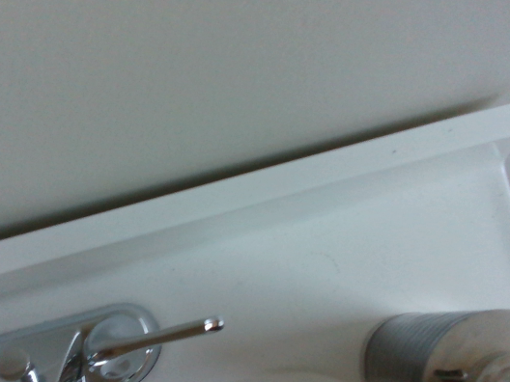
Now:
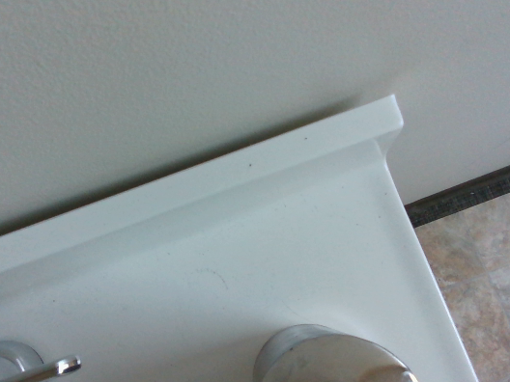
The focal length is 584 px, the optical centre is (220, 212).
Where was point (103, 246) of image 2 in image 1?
[231, 219]
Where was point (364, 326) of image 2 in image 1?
hidden
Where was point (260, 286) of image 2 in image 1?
[371, 273]
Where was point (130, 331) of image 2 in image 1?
[244, 305]
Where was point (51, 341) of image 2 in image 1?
[167, 308]
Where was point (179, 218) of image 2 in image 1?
[304, 199]
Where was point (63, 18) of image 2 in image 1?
out of view
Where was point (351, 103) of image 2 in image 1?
[486, 101]
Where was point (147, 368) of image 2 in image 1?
[257, 341]
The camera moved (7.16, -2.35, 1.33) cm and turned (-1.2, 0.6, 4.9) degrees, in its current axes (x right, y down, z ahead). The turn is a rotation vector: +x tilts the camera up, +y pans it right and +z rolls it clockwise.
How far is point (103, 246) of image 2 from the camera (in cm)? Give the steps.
In image 1: (231, 219)
Lens distortion: small
With the camera's turn undone = (231, 219) rotated by (1.2, -0.6, -4.9) degrees = (225, 206)
Parallax in x = 225 − 103 = 122 px
Pixels from centre = 225 − 220 = 5 px
Depth = (focal length × move right − pixels from centre × move ahead) / parallax = (584 × 7.16 − 5 × 1.33) / 122 = (4181.44 − 6.65) / 122 = 4174.79 / 122 = 34.2 cm
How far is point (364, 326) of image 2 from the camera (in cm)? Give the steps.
In image 1: hidden, so can't triangulate
Depth ≈ 36.5 cm
